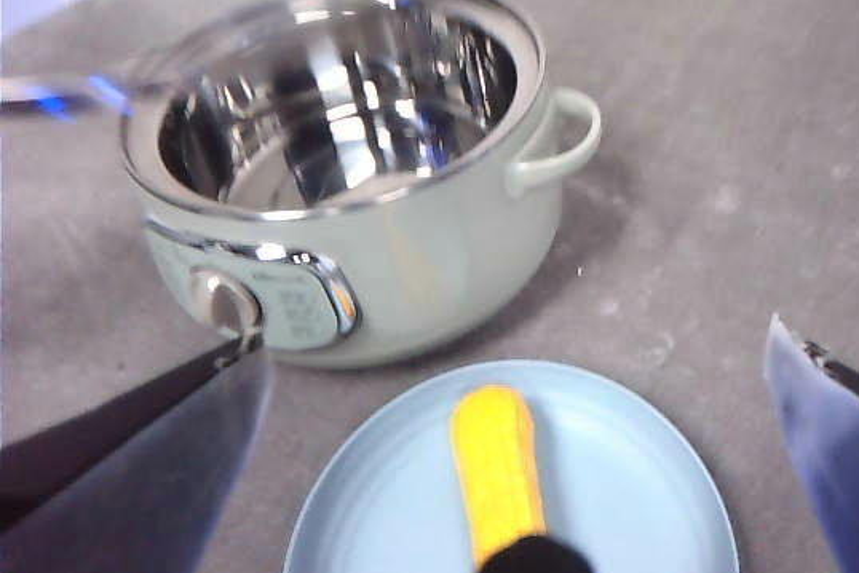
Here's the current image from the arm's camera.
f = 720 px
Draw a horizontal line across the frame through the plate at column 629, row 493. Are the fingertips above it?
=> yes
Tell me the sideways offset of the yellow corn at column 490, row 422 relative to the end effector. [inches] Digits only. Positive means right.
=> -0.6
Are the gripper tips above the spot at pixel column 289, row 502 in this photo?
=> yes
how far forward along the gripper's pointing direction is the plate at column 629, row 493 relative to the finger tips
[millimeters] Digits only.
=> 164
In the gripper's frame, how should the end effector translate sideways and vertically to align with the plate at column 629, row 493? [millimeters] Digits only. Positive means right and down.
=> 52, 185
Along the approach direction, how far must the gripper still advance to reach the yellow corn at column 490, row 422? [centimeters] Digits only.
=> 17.2
